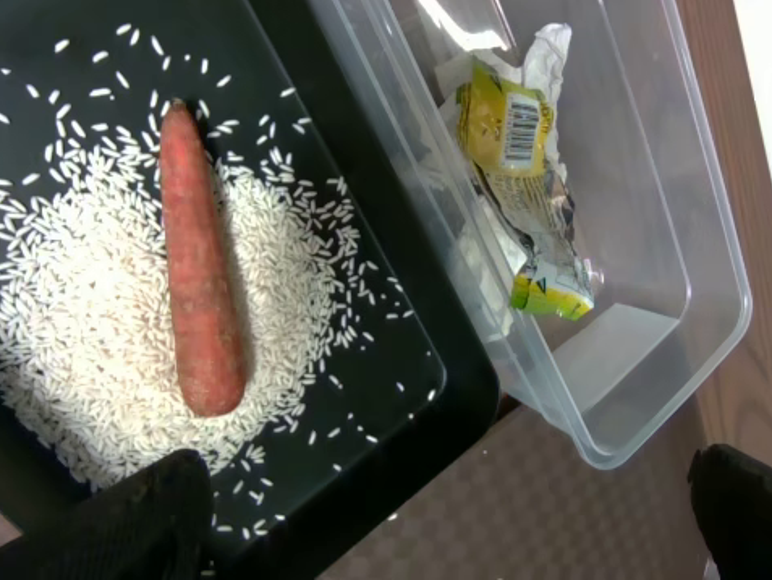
<question>In 3D, how far are the fingertips from the black tray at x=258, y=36?</question>
<answer>about 21.7 centimeters</answer>
